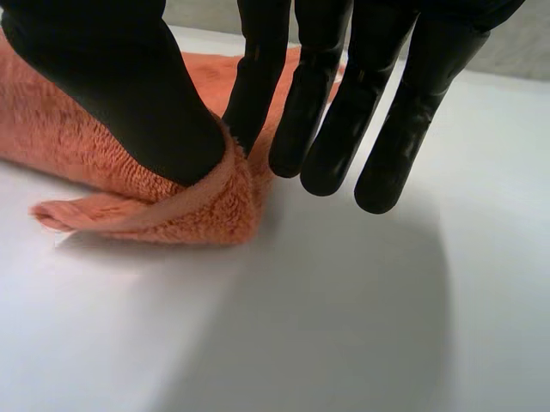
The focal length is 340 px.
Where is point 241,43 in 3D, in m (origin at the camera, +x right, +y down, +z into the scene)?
(-0.058, -0.309, 0.651)

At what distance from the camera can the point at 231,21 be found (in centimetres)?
69.7

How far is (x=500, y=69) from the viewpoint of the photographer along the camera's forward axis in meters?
0.591

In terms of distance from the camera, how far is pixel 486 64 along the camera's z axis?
0.594 m

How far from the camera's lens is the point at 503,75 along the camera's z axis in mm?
592

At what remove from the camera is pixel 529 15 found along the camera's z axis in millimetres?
544

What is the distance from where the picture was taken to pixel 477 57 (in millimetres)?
593

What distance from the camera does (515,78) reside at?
1.921 ft

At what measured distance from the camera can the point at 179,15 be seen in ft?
2.382

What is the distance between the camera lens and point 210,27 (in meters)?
0.717
